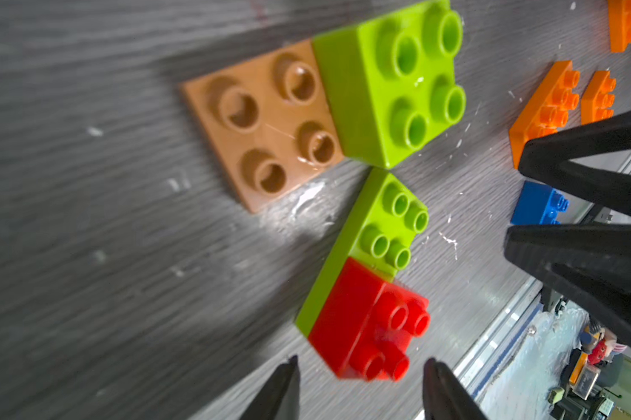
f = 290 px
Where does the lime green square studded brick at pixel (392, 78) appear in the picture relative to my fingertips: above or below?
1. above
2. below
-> 1
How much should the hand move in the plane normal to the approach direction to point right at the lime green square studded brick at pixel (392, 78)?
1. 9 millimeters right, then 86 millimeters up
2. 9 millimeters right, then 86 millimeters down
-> 1
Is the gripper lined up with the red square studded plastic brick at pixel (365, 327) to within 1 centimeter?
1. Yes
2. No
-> 2
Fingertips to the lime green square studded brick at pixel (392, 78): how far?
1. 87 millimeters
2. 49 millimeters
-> 1
